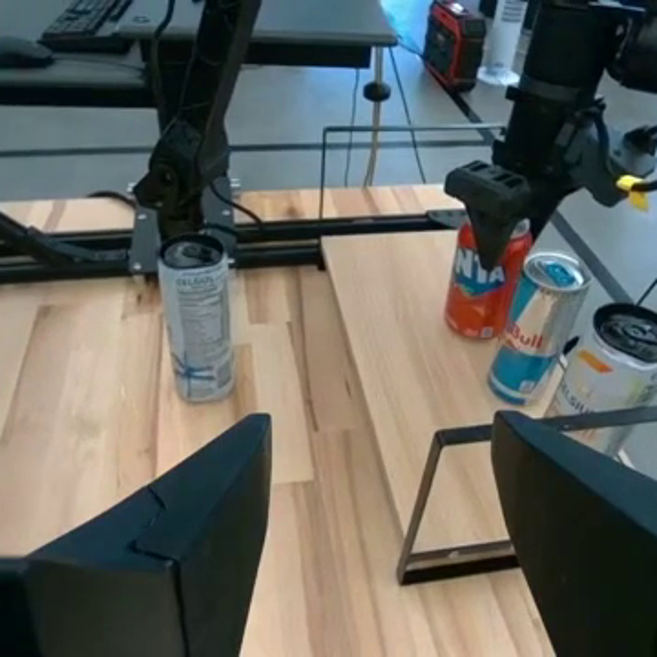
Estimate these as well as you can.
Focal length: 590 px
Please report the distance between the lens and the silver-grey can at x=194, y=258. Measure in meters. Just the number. 0.487
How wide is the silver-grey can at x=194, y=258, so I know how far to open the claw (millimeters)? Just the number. 53
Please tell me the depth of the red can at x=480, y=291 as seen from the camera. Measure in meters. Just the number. 0.545
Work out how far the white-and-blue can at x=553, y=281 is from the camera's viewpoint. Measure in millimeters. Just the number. 447
